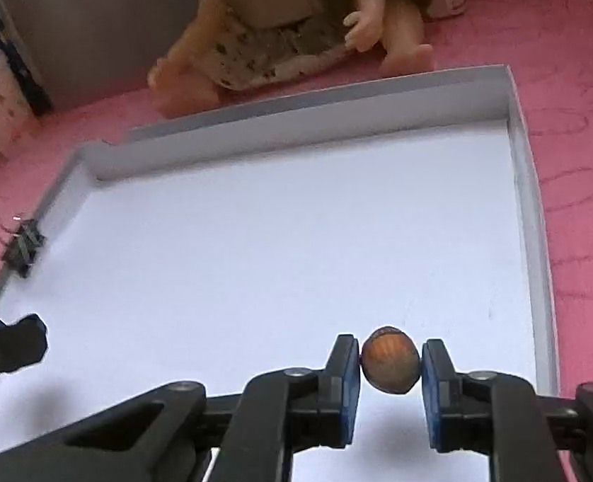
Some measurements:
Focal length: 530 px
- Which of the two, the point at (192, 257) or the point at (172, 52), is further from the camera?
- the point at (172, 52)
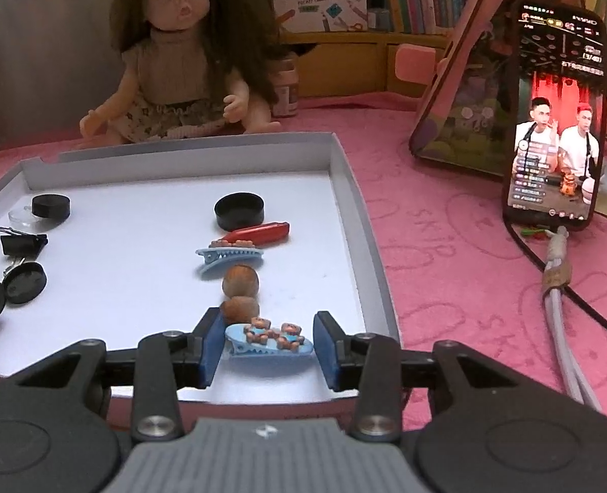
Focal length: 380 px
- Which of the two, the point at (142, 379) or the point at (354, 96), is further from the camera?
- the point at (354, 96)
